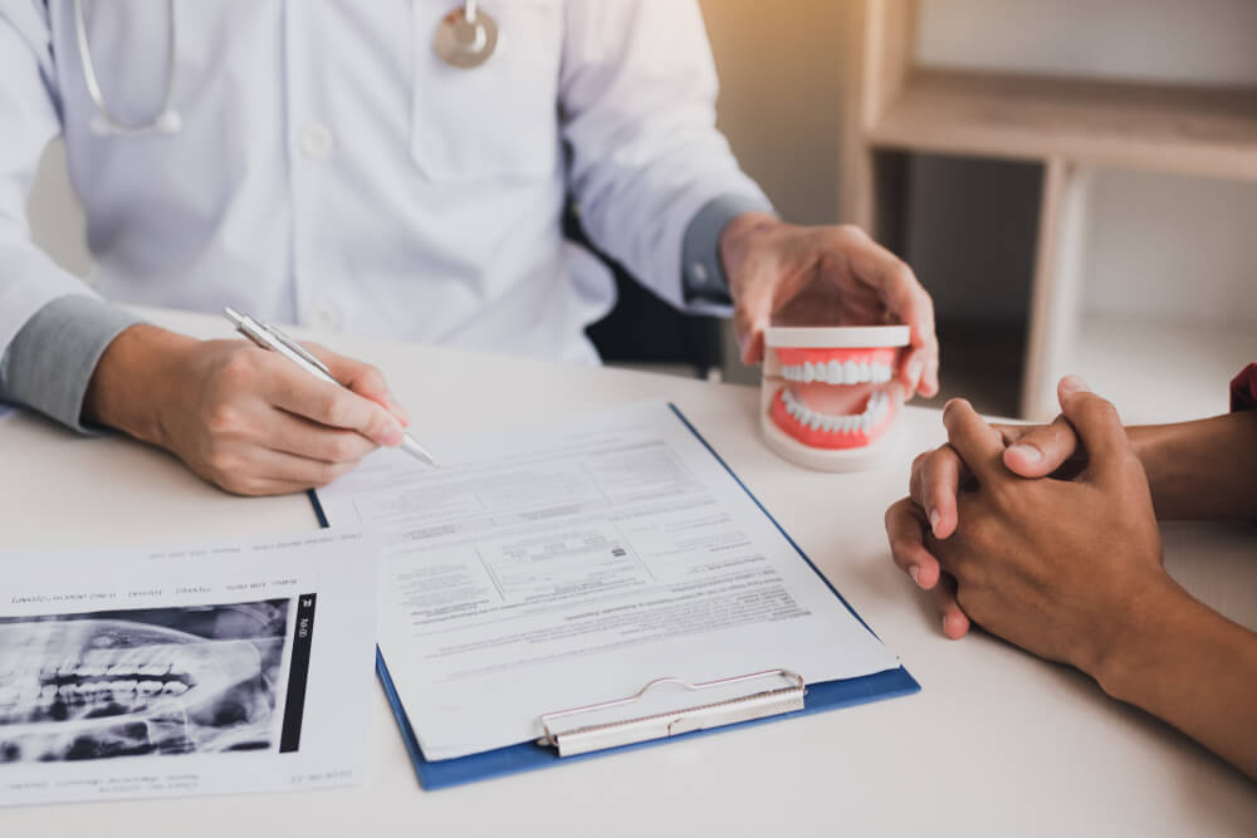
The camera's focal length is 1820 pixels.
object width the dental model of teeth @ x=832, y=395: 7 centimetres
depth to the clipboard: 78 centimetres
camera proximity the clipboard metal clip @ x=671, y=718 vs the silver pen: The clipboard metal clip
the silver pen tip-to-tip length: 14 centimetres
